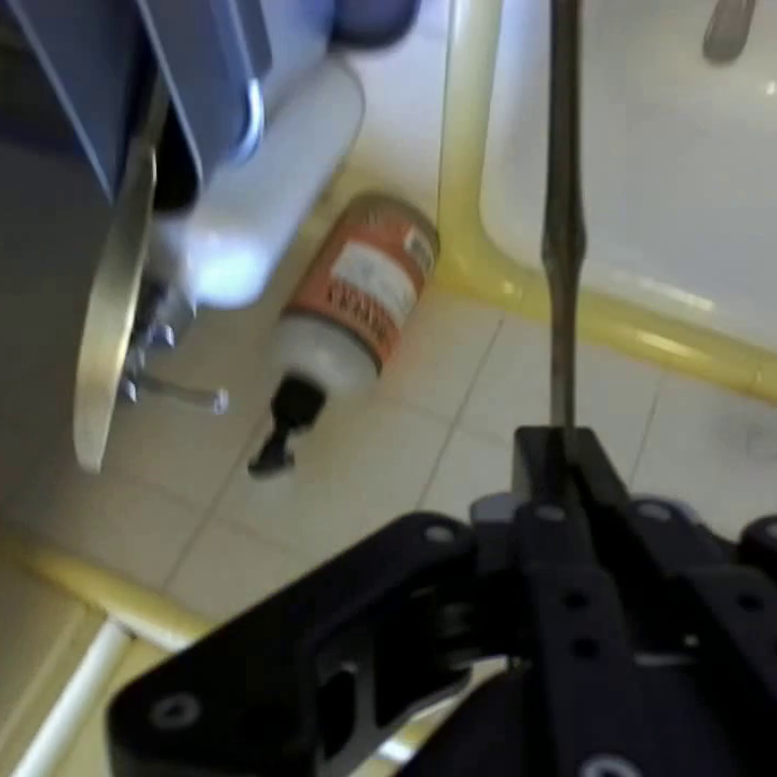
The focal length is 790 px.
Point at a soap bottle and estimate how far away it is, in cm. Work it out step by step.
Position in the image: (345, 314)
Edge pixels: (253, 475), (411, 206)
Size in the image = √((411 - 253)² + (475 - 206)²) = 312 px
Real size ≈ 18.4 cm
Distance from the camera = focal length × real size / size in the image = 790 × 18.4 / 312 = 46.6 cm
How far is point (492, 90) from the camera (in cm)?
41.6
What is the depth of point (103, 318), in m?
0.334
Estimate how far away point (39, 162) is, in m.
0.560
